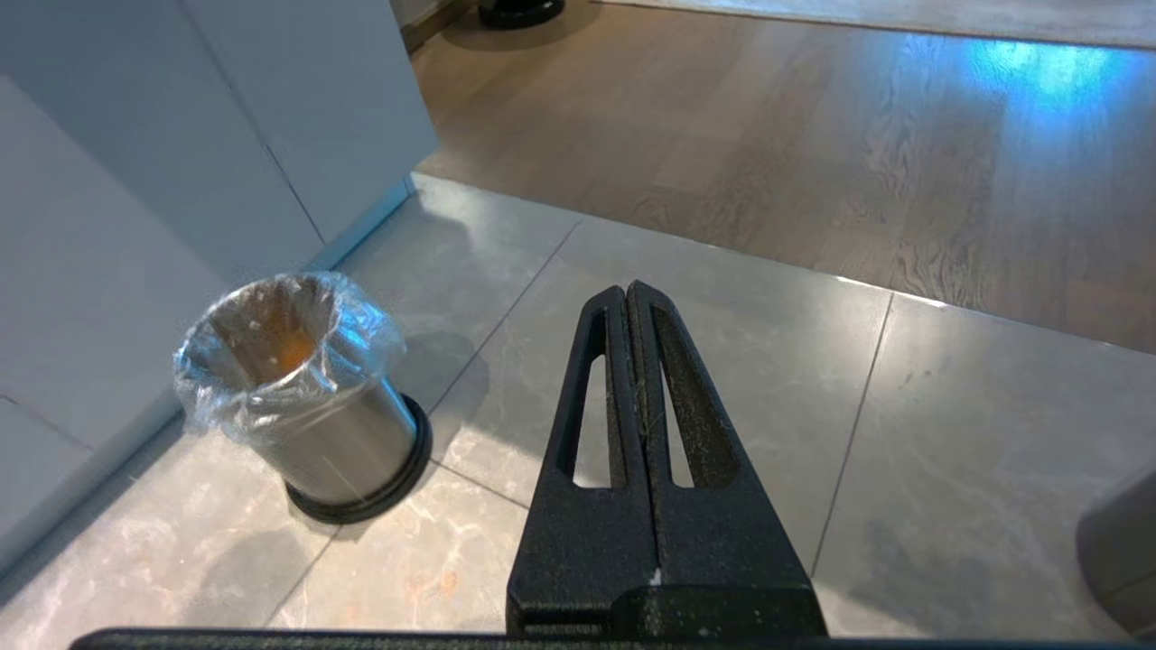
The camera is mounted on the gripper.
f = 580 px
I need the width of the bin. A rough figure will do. 218 mm
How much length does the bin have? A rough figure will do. 352 mm
